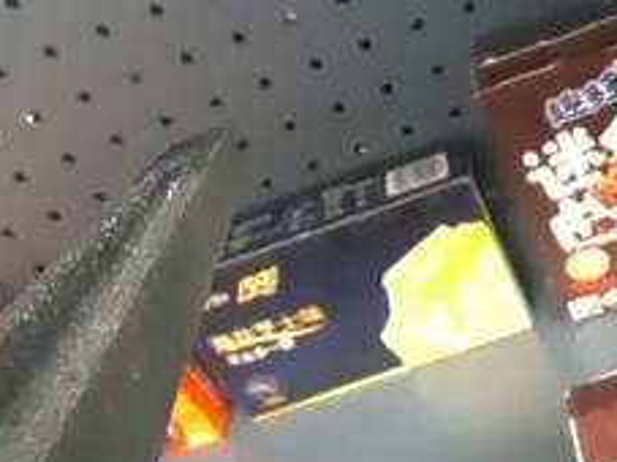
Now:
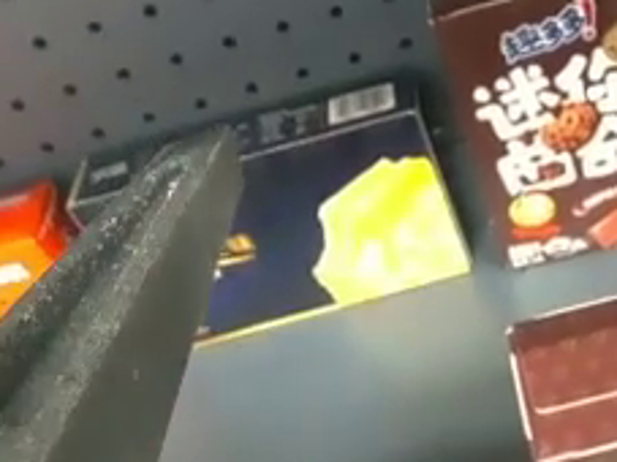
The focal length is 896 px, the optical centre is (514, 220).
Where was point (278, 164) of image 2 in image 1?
[342, 237]
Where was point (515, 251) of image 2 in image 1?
[574, 305]
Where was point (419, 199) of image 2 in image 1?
[479, 261]
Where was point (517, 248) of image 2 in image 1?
[576, 302]
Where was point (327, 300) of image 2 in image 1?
[396, 362]
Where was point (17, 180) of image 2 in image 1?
hidden
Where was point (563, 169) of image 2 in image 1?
[615, 223]
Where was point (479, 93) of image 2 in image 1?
[528, 158]
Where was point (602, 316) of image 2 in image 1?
out of view
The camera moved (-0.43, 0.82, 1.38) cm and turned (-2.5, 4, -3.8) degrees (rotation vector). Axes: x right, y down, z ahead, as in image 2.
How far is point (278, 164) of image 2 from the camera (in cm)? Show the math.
Same point in image 1: (342, 237)
Lens distortion: small
Corrected for the turn = (342, 237) rotated by (2.5, -4, 3.8) degrees = (277, 184)
Parallax in y = 184 - 164 = 20 px
Pixels from centre = 184 - 220 = -36 px
Depth = (focal length * move down - pixels from centre * move ahead) / parallax = (896 * 0.82 - (-36) * 1.38) / 20 = (734.72 - (-49.68)) / 20 = 784.4 / 20 = 39.2 cm
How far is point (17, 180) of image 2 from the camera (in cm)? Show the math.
Same point in image 1: hidden, so can't triangulate
Depth ~ 41.9 cm
